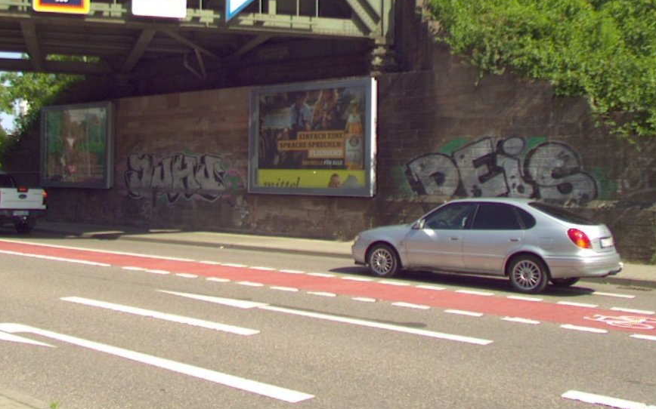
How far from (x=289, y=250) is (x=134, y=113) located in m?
8.74

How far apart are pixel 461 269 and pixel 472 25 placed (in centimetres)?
728

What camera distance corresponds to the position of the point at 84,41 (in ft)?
68.2

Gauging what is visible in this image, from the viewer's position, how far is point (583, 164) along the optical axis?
51.9 ft

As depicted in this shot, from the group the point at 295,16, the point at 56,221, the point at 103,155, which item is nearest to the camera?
the point at 295,16

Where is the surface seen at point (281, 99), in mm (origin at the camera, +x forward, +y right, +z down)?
(19771, -1257, -2679)

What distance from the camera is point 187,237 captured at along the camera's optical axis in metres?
21.6

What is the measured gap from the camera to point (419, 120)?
17.8 metres

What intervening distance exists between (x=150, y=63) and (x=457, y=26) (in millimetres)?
11676

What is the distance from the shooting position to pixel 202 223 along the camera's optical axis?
2180 centimetres

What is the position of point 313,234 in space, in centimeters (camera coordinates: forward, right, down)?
(1954, -42, 74)

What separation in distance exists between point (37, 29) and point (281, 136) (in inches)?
269

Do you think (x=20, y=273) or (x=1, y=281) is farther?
(x=20, y=273)

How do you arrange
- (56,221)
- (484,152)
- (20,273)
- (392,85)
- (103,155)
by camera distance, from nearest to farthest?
(20,273) < (484,152) < (392,85) < (103,155) < (56,221)

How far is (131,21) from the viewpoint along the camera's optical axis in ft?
55.6

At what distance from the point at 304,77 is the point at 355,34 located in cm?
332

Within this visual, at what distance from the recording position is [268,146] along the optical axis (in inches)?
792

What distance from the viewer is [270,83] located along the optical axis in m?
22.6

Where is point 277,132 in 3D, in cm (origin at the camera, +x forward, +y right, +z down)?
(1993, -136, -187)

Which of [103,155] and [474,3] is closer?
[474,3]

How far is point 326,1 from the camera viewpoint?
1950cm

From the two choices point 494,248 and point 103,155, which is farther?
point 103,155

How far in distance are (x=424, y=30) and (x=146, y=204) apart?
10335mm
